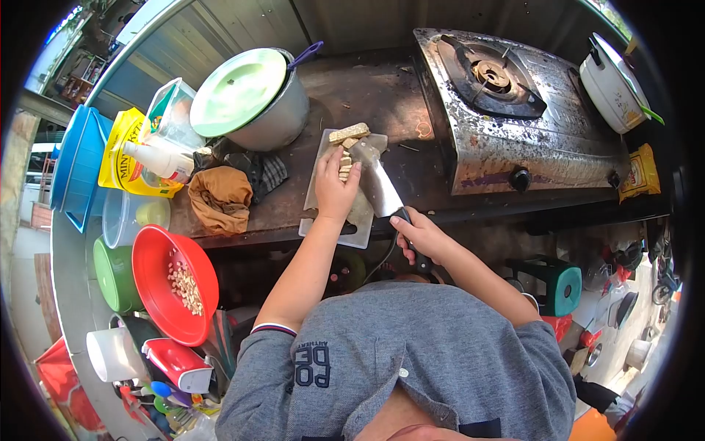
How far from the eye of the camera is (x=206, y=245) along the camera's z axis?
0.517 meters

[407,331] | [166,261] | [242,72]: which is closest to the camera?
[407,331]

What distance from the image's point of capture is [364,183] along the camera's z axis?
43.8 cm

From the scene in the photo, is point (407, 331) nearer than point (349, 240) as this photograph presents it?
Yes

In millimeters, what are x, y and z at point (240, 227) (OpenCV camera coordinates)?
(-225, 4, 457)

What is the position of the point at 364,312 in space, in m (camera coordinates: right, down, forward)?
(0.024, 0.102, 0.252)

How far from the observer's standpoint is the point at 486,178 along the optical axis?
1.076 ft

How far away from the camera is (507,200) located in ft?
1.258

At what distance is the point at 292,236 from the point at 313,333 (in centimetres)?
26.9

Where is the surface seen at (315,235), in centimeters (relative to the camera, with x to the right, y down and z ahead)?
(-4.7, 1.7, 37.1)

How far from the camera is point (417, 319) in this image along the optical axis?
0.230 metres

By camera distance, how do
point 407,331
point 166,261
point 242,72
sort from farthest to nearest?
1. point 166,261
2. point 242,72
3. point 407,331

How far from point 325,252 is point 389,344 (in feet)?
0.670

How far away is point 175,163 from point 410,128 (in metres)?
0.557

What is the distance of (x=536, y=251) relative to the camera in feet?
3.791

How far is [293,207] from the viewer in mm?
464

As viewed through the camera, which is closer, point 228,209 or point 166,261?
point 228,209

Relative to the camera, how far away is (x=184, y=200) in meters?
0.545

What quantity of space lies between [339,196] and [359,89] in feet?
0.961

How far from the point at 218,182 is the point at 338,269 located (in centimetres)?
72.3

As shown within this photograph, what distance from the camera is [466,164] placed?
1.023ft

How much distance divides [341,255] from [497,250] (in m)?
0.986
